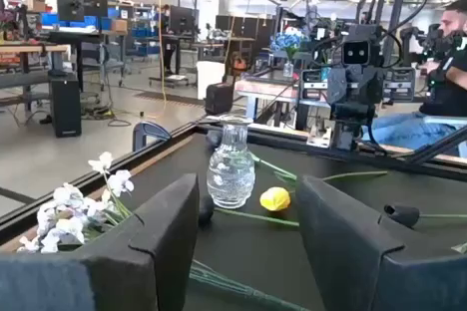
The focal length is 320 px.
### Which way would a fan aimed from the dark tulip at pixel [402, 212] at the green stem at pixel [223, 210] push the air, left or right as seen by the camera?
left

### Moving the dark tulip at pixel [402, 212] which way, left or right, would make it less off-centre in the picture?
left

